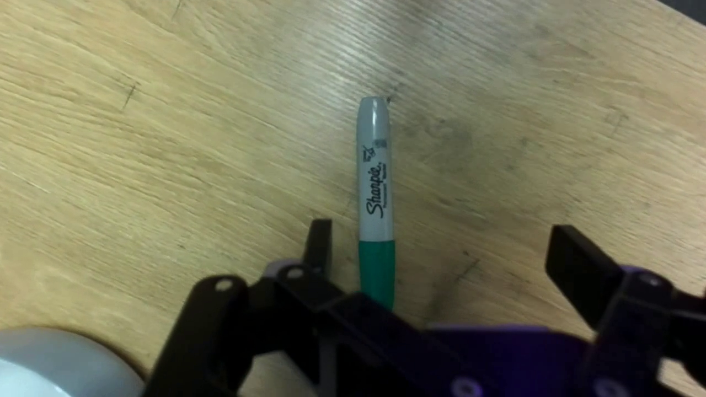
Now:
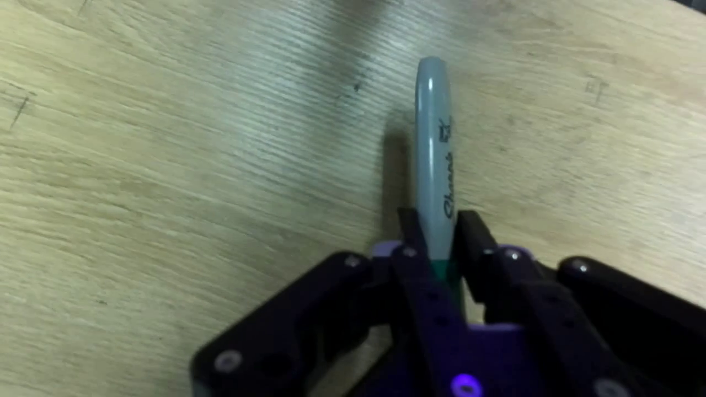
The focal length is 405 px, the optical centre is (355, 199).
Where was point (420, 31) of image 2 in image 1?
[454, 51]
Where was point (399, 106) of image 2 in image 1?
[423, 119]
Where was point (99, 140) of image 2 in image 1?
[183, 125]
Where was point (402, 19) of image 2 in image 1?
[438, 39]
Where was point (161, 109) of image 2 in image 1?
[230, 104]
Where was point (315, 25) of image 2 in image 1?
[360, 40]
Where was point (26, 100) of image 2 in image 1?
[133, 88]
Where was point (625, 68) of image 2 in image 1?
[651, 101]
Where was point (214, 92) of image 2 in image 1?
[271, 94]
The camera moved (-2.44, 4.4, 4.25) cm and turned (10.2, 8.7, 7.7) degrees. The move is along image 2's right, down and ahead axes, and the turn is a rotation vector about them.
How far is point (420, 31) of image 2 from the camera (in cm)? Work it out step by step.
In image 1: (454, 51)
Lens distortion: small
With the camera's turn undone = (454, 51) rotated by (-10.2, -8.7, -7.7) degrees = (373, 124)
Parallax in y = 124 - 31 = 93 px
Pixels from centre = 124 - 199 = -75 px
Depth = (focal length * move down - pixels from centre * move ahead) / parallax = (405 * 4.4 - (-75) * 4.25) / 93 = (1782 - (-318.75)) / 93 = 2100.75 / 93 = 22.6 cm
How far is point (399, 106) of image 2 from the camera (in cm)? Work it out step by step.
In image 1: (423, 119)
Lens distortion: small
With the camera's turn undone = (423, 119) rotated by (-10.2, -8.7, -7.7) degrees = (354, 189)
Parallax in y = 189 - 106 = 83 px
Pixels from centre = 189 - 199 = -10 px
Depth = (focal length * move down - pixels from centre * move ahead) / parallax = (405 * 4.4 - (-10) * 4.25) / 83 = (1782 - (-42.5)) / 83 = 1824.5 / 83 = 22.0 cm
